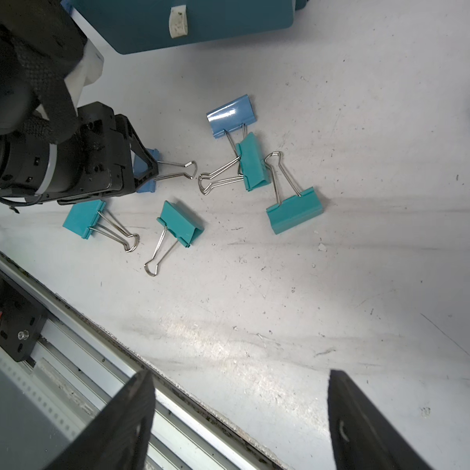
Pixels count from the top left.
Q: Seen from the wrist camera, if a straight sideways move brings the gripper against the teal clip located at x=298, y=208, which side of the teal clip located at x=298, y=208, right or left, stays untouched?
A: Right
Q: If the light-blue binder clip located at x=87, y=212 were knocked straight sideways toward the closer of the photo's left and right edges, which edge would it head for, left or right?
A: Left
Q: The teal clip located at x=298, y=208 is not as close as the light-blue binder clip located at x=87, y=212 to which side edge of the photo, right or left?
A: Left
